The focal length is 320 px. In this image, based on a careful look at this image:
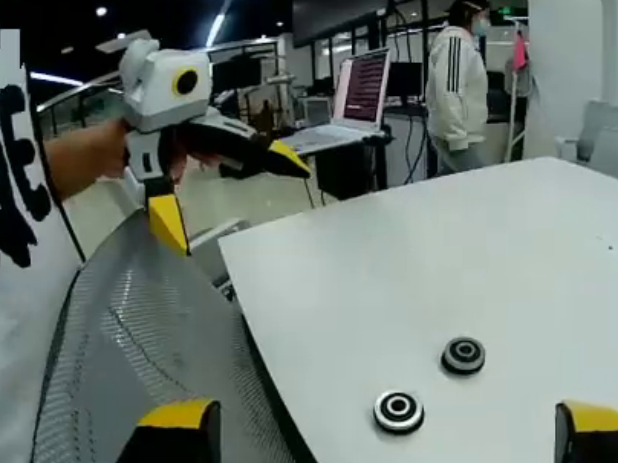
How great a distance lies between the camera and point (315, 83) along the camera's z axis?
14.919ft

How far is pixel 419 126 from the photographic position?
2.060 m

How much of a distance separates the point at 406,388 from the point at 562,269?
0.322 metres

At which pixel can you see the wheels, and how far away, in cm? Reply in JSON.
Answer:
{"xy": [398, 411], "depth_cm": 23.1}

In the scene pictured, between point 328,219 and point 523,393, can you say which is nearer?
point 523,393

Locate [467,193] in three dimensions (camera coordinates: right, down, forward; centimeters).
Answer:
(36.4, -9.5, 68.6)

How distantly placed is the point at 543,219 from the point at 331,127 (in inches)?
27.45

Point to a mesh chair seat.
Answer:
[152,339]

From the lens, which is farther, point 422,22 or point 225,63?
point 422,22

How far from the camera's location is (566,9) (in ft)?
4.638

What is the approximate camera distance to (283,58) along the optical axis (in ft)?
14.435

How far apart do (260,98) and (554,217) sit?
413.7 centimetres

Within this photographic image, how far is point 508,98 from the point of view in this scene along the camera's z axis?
208.9cm

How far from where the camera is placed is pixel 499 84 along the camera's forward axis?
99.28 inches

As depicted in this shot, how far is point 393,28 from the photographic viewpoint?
387.1 cm

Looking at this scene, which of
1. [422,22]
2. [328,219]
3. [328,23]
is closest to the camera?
[328,219]

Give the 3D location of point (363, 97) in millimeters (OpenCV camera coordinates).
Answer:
(141, -390, 870)

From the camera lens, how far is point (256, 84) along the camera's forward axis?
3.284 meters

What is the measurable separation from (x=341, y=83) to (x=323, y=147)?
37.2cm
